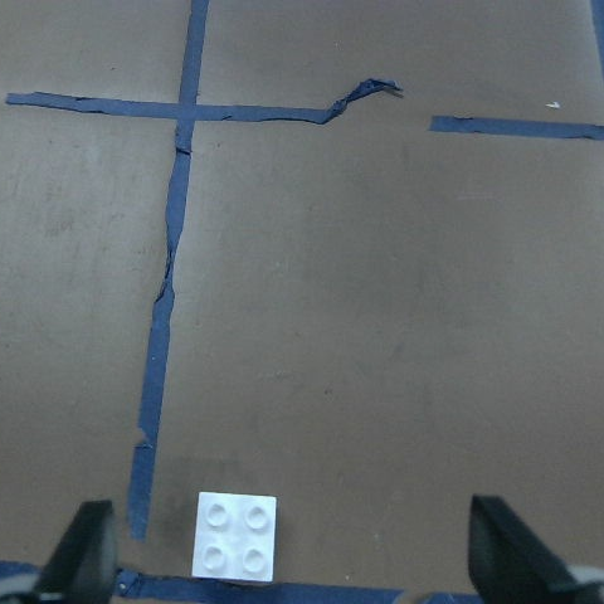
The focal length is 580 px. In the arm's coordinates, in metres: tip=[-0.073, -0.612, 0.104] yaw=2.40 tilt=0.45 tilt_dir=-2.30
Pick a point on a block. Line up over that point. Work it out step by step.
Block: pixel (235, 525)
Where the gripper would land: (278, 517)
Gap right in the picture ≈ -0.016 m
Gap up in the picture ≈ -0.003 m
Picture right, in the arm's axes = (cos(yaw), sin(yaw)) = (cos(2.40), sin(2.40)) = (-0.737, 0.675)
Picture up, in the arm's axes = (-sin(yaw), cos(yaw)) = (-0.675, -0.737)
Move = gap right × picture right + gap up × picture up = -0.016 × (-0.737, 0.675) + (-0.003) × (-0.675, -0.737) = (0.014, -0.009) m
Goal = tip + move = (-0.073, -0.612) + (0.014, -0.009) = (-0.059, -0.621) m
Distance to move = √(0.014² + (-0.009)²) = 0.017 m
Lined up already (within 0.02 m)? 0.017 < 0.02, so yes
